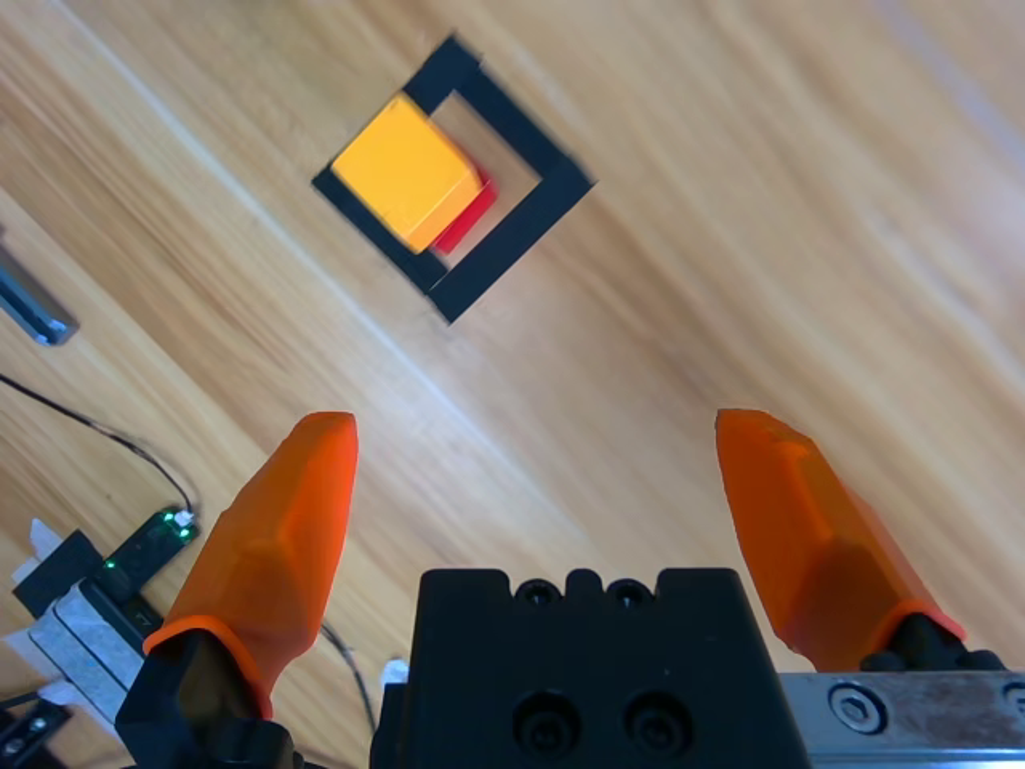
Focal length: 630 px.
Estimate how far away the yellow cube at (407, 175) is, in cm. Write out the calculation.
Actual size ~ 4.0 cm
Edges: (373, 210), (446, 137)
Size in pixels = sqrt((446 - 373)**2 + (210 - 137)**2) = 103 px
Distance from the camera = focal length * actual size / size in pixels = 630 * 4.0 / 103 = 24.5 cm
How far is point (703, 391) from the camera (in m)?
0.32
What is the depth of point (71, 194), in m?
0.32
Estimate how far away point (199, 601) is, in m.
0.09
